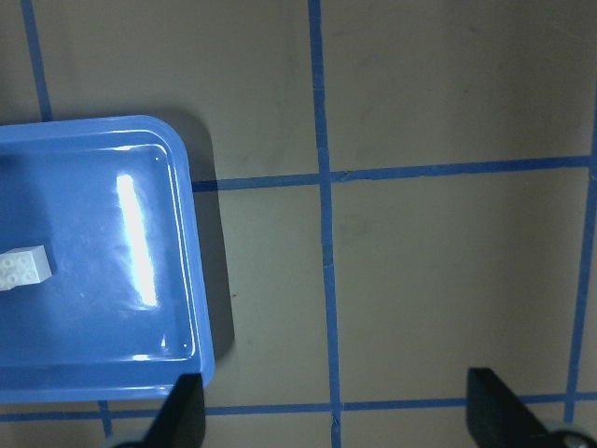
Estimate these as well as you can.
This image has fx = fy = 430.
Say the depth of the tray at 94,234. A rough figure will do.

Depth: 41 centimeters.

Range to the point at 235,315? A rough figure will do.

Estimated at 43 centimeters.

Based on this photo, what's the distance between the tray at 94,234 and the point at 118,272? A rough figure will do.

4 centimeters

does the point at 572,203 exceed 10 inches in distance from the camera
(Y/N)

Y

